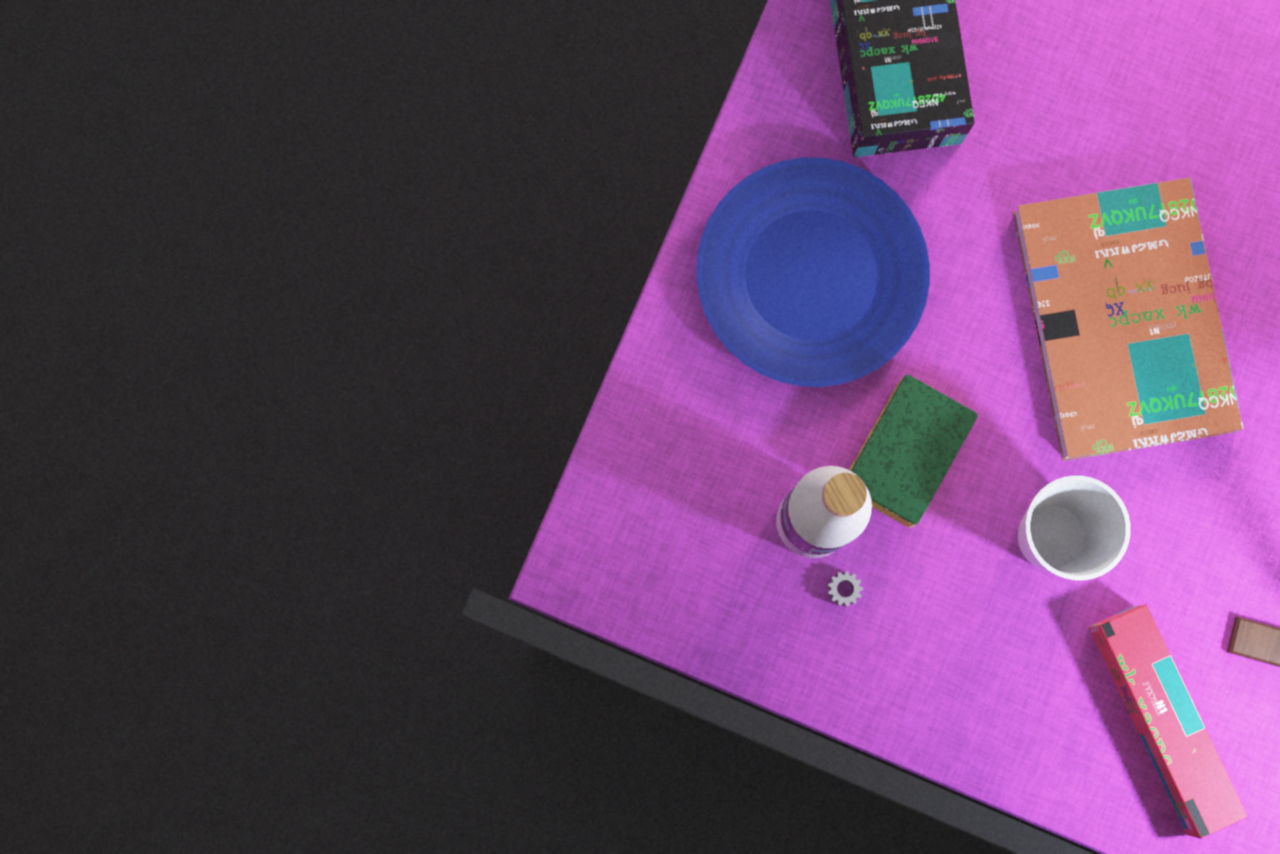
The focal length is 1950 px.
- How far into the scene is the book @ [1127, 319], counting from the camera (centimeters)?
= 160
- Does the spot at [491, 242] or the gear @ [852, 583] sit farther from the camera?
= spot at [491, 242]
- How much more remote from the camera is the spot at [609, 772] than the plate @ [813, 272] (centimeters)?
= 86
- Distance from the box @ [1168, 722] to the book @ [1127, 319] (centimeters)?
= 33
- Find the distance between the box @ [1168, 722] and the camera. In centimeters, please.
= 154
